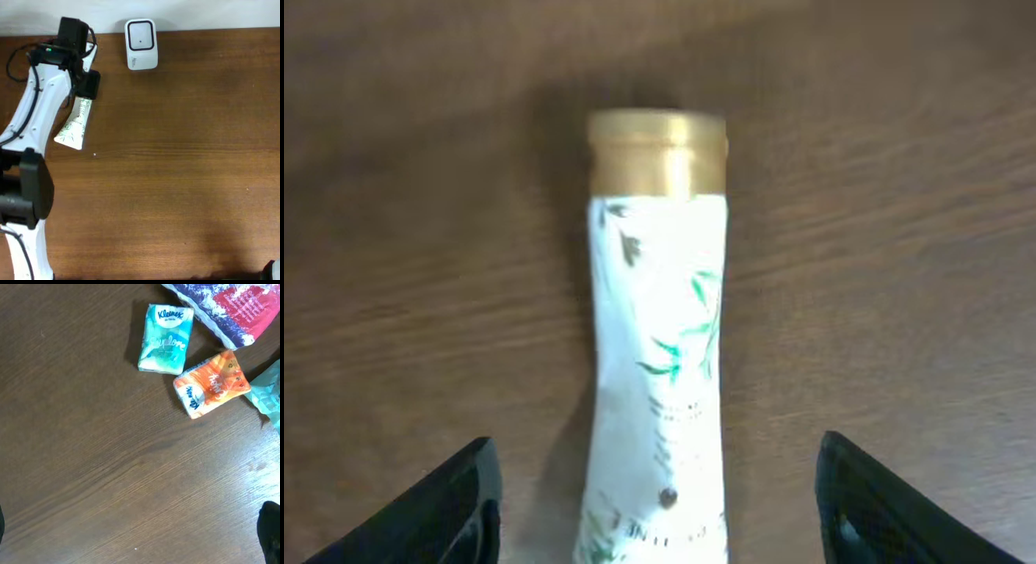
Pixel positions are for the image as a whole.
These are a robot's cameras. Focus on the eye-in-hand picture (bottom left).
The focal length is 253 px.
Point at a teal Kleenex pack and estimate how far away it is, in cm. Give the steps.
Position in the image: (165, 337)
Edges: (160, 372), (171, 305)
Size in the image = sqrt((171 - 160)^2 + (372 - 305)^2) = 68 px
Real size: about 7.5 cm
Distance = focal length * real size / size in the image = 253 * 7.5 / 68 = 27.9 cm
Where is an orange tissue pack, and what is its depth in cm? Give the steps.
Position in the image: (211, 383)
Edges: (181, 400), (240, 368)
Size in the image = sqrt((240 - 181)^2 + (400 - 368)^2) = 67 px
Real size: about 7.4 cm
Distance = focal length * real size / size in the image = 253 * 7.4 / 67 = 27.9 cm
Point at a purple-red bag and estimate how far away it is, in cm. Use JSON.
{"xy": [231, 303], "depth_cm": 25.2}
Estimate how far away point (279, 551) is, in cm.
8.2
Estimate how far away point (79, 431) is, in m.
0.337
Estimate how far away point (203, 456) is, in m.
0.332
